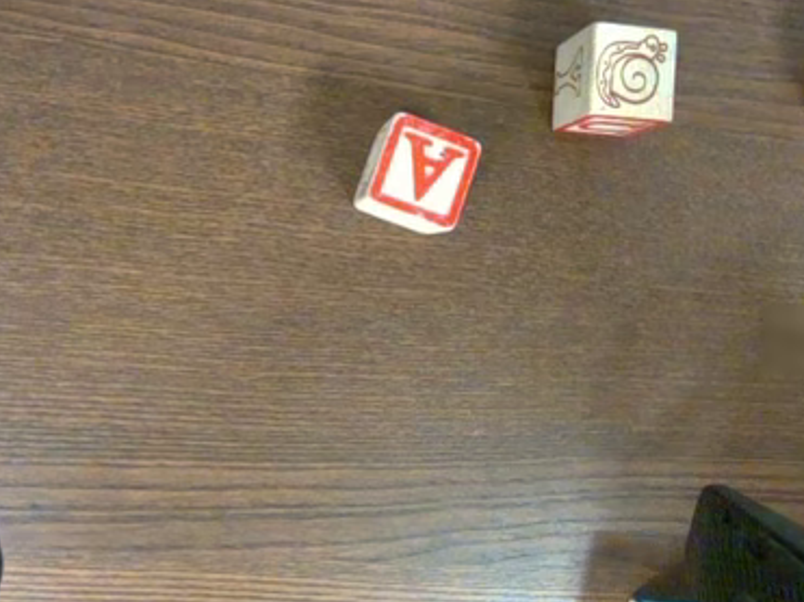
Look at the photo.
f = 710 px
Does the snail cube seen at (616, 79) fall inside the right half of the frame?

yes

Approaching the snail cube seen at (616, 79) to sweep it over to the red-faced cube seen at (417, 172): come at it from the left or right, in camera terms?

right

